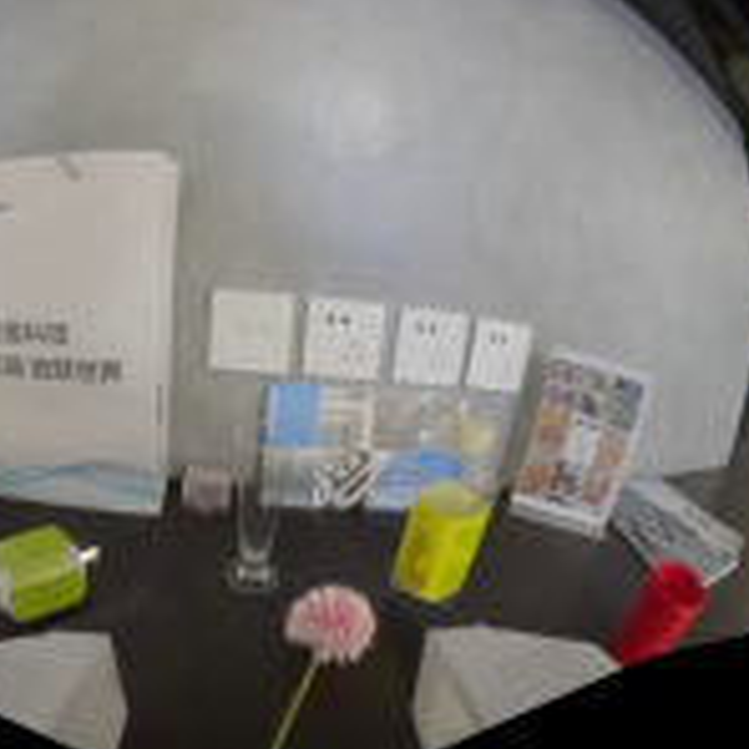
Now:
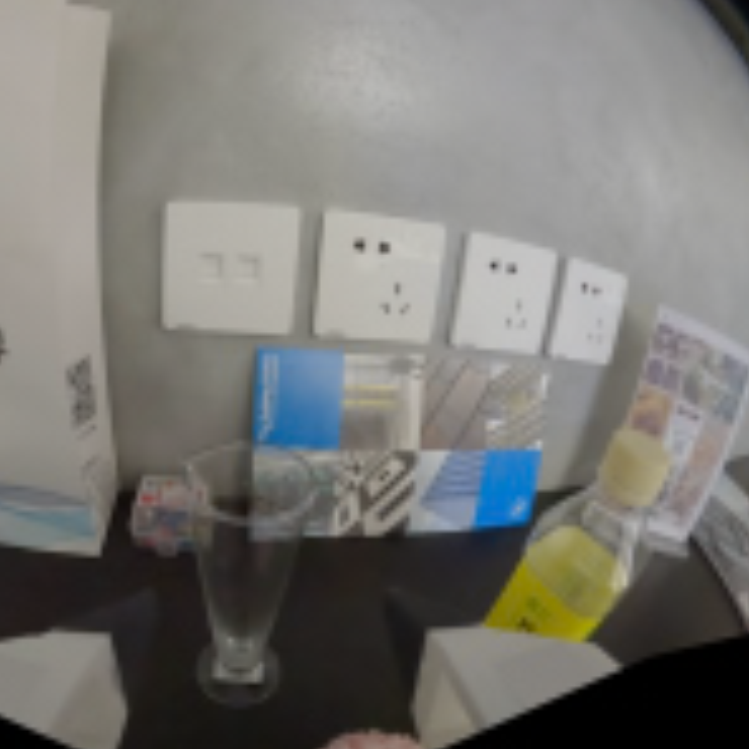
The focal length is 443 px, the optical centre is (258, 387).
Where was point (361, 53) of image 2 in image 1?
[336, 190]
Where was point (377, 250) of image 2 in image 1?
[341, 321]
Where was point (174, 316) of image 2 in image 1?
[216, 361]
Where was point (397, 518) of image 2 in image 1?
[358, 496]
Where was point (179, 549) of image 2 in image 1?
[213, 510]
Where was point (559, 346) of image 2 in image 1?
[474, 380]
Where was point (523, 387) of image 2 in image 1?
[448, 408]
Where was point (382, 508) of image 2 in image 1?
[347, 489]
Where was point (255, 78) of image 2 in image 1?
[268, 210]
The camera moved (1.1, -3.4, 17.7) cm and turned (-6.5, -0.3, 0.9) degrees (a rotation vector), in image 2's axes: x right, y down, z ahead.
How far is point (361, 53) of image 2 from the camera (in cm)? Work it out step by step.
In image 1: (336, 190)
Lens distortion: too large to triangulate
Estimated depth ≈ 22.2 cm
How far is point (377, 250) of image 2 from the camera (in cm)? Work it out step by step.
In image 1: (341, 321)
Lens distortion: too large to triangulate
Estimated depth ≈ 27.2 cm
